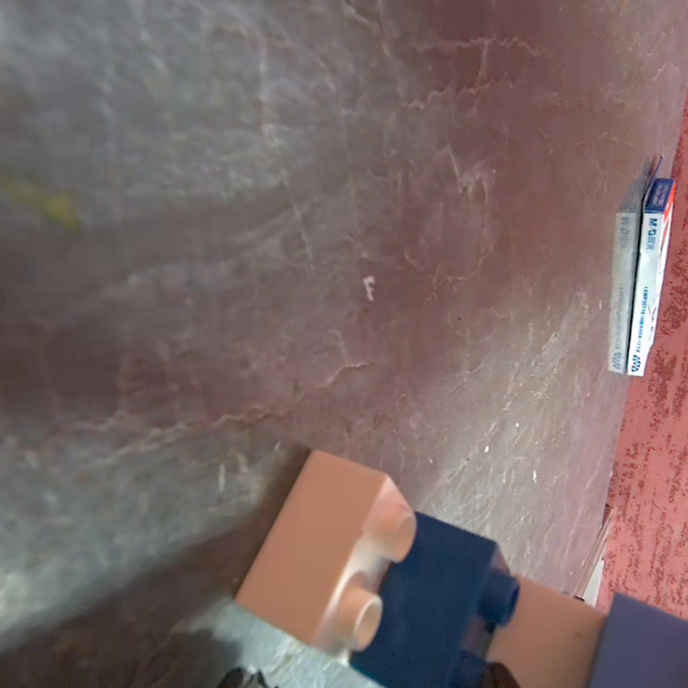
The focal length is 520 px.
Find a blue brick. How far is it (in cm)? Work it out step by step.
Pixel: (450, 592)
Edge pixels: (380, 593), (489, 638)
Size in the image = √((489 − 380)² + (638 − 593)²) = 118 px
Real size ≈ 2.3 cm
Distance from the camera = focal length × real size / size in the image = 520 × 2.3 / 118 = 10.1 cm
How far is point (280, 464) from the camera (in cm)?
10.2
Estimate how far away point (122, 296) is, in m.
0.07
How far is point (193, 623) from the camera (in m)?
0.09
